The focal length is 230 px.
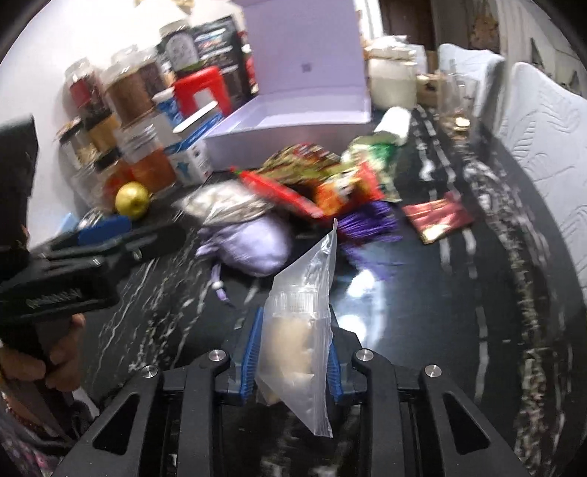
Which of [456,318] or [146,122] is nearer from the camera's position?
[456,318]

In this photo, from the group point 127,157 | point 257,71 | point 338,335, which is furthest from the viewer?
point 257,71

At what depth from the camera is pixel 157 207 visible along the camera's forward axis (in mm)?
296

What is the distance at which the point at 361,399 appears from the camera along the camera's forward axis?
0.058 metres

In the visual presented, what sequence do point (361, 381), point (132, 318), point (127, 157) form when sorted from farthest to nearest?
point (127, 157) → point (132, 318) → point (361, 381)

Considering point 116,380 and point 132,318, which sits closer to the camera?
point 116,380

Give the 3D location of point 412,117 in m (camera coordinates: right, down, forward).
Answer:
(0.234, -0.242, 0.365)

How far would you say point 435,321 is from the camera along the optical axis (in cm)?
13.0

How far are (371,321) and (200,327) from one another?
5.04 inches

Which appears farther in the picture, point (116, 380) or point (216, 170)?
point (216, 170)

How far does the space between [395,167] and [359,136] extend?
61 mm

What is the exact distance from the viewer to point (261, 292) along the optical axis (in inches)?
6.84

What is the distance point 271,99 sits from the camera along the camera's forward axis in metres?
0.423

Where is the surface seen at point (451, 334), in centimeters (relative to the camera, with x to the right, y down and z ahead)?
(10.9, 6.4, 12.0)

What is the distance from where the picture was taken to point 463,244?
0.540ft

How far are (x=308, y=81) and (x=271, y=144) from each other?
226 millimetres

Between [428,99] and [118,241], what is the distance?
0.604 meters

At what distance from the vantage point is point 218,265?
0.640 ft

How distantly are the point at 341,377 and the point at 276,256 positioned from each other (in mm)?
114

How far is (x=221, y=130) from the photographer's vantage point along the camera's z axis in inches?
12.63

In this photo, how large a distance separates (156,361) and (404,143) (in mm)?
393

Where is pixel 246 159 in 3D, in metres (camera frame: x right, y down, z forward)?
(-0.065, -0.109, 0.299)

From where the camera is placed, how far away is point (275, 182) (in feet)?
0.681
